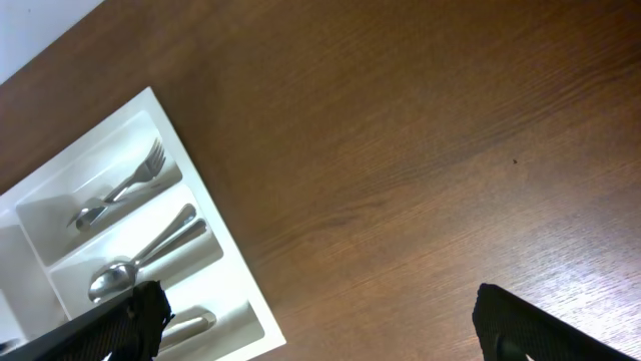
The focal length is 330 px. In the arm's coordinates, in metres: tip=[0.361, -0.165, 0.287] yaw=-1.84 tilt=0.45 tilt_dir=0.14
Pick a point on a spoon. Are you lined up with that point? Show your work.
Spoon: pixel (151, 252)
Spot straight below the gripper: (365, 203)
Gap right in the image ≈ -0.287 m
Gap up in the image ≈ -0.072 m
Image right, in the arm's axes = (cos(yaw), sin(yaw)) = (cos(-1.84), sin(-1.84)) = (-0.266, -0.964)
Image up, in the arm's axes = (-sin(yaw), cos(yaw)) = (0.964, -0.266)
Move = gap right × image right + gap up × image up = -0.287 × (-0.266, -0.964) + (-0.072) × (0.964, -0.266) = (0.007, 0.296) m
New position = tip + move = (0.361, -0.165) + (0.007, 0.296) = (0.368, 0.131) m
Length of the move = √(0.007² + 0.296²) = 0.296 m
Lined up (within 0.02 m)? 0.296 ≥ 0.02, so no
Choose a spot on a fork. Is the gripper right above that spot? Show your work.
Fork: pixel (125, 186)
Spot straight below the gripper: (365, 203)
Gap right in the image ≈ -0.325 m
Gap up in the image ≈ 0.017 m
Image right, in the arm's axes = (cos(yaw), sin(yaw)) = (cos(-1.84), sin(-1.84)) = (-0.266, -0.964)
Image up, in the arm's axes = (-sin(yaw), cos(yaw)) = (0.964, -0.266)
Move = gap right × image right + gap up × image up = -0.325 × (-0.266, -0.964) + 0.017 × (0.964, -0.266) = (0.103, 0.309) m
New position = tip + move = (0.361, -0.165) + (0.103, 0.309) = (0.464, 0.144) m
Length of the move = √(0.103² + 0.309²) = 0.326 m
Lined up (within 0.02 m)? 0.326 ≥ 0.02, so no
